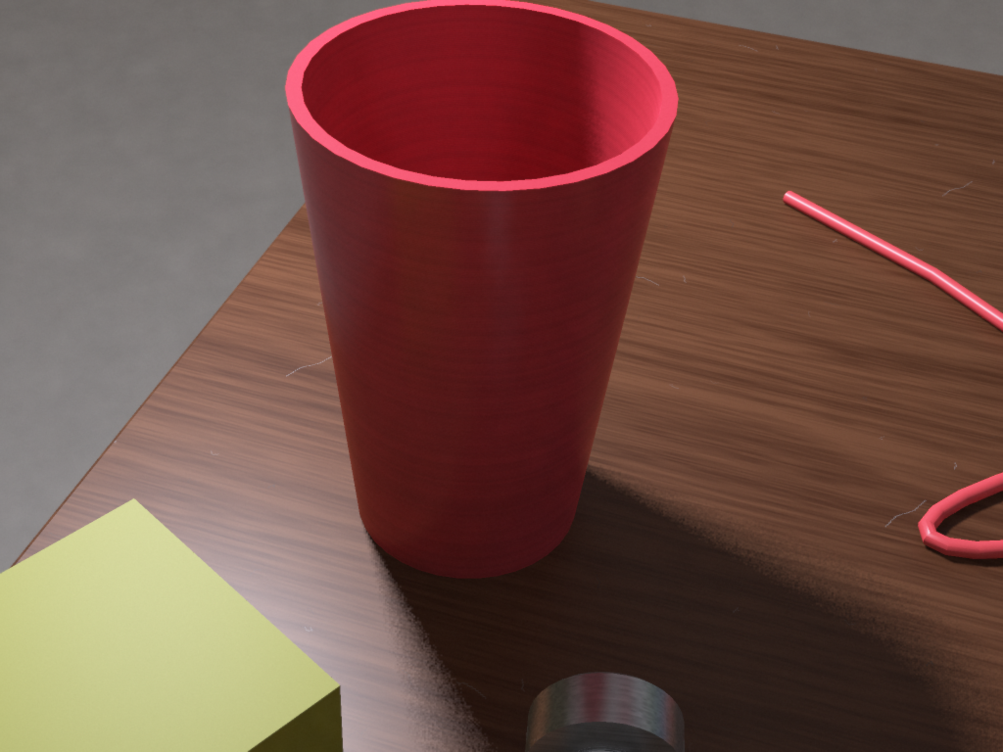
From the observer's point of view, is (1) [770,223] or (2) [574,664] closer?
(2) [574,664]

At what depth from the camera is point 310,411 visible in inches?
14.69

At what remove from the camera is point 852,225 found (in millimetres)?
443

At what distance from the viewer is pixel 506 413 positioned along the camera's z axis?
11.54 inches

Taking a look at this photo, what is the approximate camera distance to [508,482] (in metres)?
0.309

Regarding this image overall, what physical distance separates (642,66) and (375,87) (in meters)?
0.057

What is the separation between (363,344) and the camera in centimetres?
29.0

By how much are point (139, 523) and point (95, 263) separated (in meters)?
1.406

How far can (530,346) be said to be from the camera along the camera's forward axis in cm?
28.1

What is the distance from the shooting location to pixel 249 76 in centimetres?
194.4

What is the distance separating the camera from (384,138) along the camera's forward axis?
0.315 meters

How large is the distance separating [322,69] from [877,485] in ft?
0.563

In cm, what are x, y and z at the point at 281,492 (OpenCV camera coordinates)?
(-5.3, 2.8, 35.0)

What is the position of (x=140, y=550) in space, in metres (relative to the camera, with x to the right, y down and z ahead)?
(-0.063, 0.031, 0.255)

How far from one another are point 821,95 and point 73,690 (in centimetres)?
36.7

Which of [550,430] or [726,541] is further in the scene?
[726,541]

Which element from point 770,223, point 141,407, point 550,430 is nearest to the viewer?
point 550,430
